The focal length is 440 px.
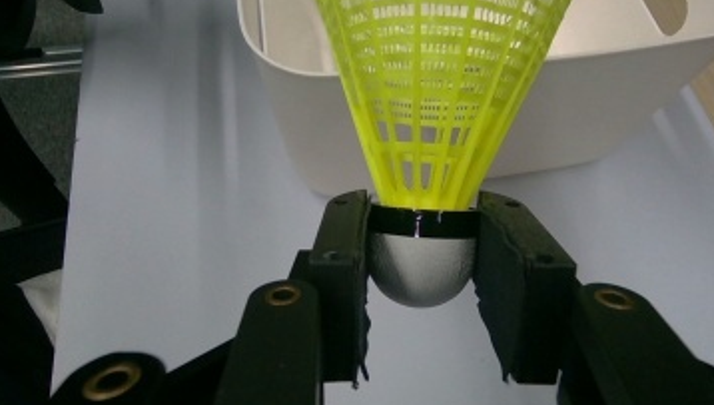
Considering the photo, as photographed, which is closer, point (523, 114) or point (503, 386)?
point (523, 114)

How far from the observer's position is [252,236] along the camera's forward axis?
0.307 m

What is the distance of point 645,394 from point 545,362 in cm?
2.7

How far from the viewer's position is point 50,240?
484 millimetres

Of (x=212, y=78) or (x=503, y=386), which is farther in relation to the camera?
(x=212, y=78)

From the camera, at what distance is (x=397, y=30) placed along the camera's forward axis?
0.234ft

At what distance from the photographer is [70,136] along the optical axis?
1091 millimetres

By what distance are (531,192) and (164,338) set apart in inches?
10.72

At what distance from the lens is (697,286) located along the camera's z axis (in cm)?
29.3

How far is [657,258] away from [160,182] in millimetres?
364

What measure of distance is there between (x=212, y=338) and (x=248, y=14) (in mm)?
194

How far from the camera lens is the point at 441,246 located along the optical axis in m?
0.087

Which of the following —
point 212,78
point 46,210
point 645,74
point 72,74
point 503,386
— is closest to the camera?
point 645,74

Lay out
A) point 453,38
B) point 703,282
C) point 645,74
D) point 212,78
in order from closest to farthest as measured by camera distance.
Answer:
point 453,38 < point 645,74 < point 703,282 < point 212,78

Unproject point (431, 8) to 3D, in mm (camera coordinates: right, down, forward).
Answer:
(12, -31, 69)

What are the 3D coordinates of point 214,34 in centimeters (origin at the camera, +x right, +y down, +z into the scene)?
(-12.2, -14.5, 37.6)

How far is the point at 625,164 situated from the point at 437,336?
204 millimetres

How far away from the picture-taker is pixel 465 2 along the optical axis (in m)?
0.068

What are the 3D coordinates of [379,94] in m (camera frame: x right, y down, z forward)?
(0.004, -0.019, 0.077)

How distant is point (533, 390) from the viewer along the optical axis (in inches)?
10.50

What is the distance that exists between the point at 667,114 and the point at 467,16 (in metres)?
0.375

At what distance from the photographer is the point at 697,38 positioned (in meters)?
0.188

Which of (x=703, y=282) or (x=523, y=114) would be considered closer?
(x=523, y=114)
